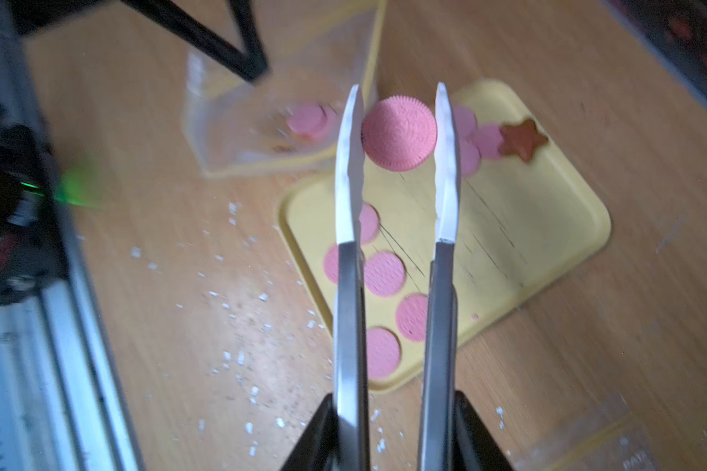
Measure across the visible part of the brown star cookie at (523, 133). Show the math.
Actual size ≈ 5.0 cm
Edges: (502, 155), (535, 122)
Size in the image = √((535 − 502)² + (155 − 122)²) = 47 px
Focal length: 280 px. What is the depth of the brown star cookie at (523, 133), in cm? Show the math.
Distance from the camera = focal length × actual size ÷ size in the image = 280 × 5.0 ÷ 47 = 29.8 cm
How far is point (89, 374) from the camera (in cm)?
27.3
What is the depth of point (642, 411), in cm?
25.6
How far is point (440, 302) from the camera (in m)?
0.083
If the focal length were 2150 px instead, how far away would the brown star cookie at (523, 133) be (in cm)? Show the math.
Distance from the camera = focal length × actual size ÷ size in the image = 2150 × 5.0 ÷ 47 = 228.7 cm
